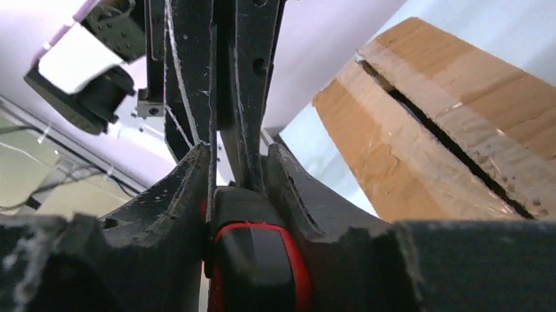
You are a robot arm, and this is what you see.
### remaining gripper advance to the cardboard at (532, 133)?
Close to 4.4 centimetres.

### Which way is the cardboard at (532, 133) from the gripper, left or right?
Hmm, right.

